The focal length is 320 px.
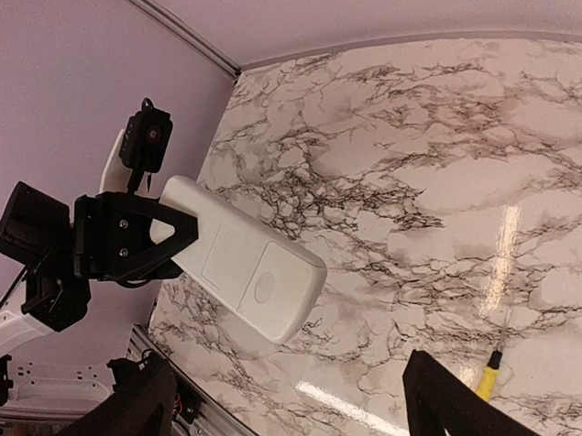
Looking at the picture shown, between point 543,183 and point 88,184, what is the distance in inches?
31.36

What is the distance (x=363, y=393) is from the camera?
1.171 ft

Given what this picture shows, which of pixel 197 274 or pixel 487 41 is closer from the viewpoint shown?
pixel 197 274

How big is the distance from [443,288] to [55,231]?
1.367 feet

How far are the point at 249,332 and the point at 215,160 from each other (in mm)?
387

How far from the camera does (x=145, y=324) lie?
2.383 feet

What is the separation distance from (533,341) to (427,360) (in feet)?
0.99

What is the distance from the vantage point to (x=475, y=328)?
306 mm

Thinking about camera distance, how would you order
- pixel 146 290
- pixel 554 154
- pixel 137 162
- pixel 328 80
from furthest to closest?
pixel 146 290, pixel 328 80, pixel 554 154, pixel 137 162

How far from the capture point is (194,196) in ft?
0.65

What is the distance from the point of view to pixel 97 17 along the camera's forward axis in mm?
514

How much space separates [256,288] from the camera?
170mm

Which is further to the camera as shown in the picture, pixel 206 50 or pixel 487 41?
pixel 206 50

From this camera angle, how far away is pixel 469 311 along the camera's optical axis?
31.6 centimetres

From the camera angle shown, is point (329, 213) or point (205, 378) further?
point (205, 378)

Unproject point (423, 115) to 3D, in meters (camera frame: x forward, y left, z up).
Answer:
(0.423, -0.197, 0.150)

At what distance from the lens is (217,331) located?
0.54 metres

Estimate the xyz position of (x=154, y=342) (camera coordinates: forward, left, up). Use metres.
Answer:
(0.641, 0.312, -0.286)

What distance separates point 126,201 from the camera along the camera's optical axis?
20.8 cm

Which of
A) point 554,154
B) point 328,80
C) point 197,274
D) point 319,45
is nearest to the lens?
point 197,274

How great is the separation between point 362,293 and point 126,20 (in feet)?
2.47

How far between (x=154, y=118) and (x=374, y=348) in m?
0.36

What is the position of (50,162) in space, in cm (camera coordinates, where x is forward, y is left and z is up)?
(51.3, 49.3, 11.3)
